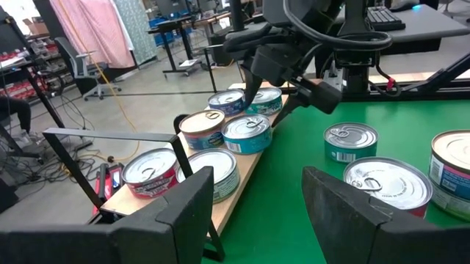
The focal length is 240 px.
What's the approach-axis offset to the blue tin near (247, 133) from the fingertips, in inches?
~10.8 in.
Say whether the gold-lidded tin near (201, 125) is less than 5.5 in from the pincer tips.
Nope.
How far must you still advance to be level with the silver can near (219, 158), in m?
~0.215 m.
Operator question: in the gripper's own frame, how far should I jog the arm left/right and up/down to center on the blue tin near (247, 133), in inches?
0.2 in to the right and 3.0 in down.
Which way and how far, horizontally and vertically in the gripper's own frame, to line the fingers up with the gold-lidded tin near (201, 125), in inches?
3.0 in to the left and 2.9 in down.
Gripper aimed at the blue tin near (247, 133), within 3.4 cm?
Nope.
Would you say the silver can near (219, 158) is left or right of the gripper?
Left.
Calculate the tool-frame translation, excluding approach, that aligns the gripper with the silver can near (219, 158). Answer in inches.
1.5 in to the left and 3.8 in down.
